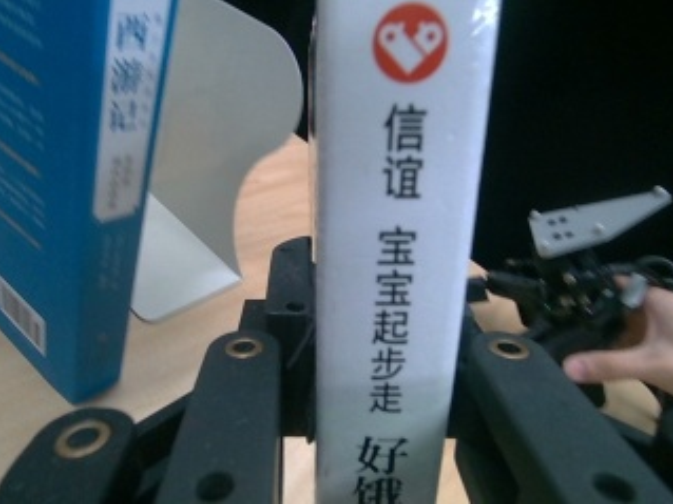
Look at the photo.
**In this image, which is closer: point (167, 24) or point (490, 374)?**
That would be point (490, 374).

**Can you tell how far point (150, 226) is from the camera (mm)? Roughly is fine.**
It's 349 mm away.

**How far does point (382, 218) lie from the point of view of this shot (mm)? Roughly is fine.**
Somewhere near 61 mm.

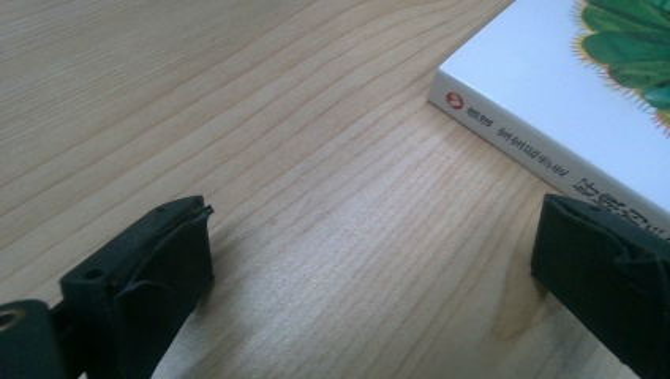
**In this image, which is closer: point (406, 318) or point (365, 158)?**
That would be point (406, 318).

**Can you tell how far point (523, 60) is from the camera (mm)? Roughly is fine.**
It's 111 mm away.

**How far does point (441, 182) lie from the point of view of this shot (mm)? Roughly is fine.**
Somewhere near 109 mm.

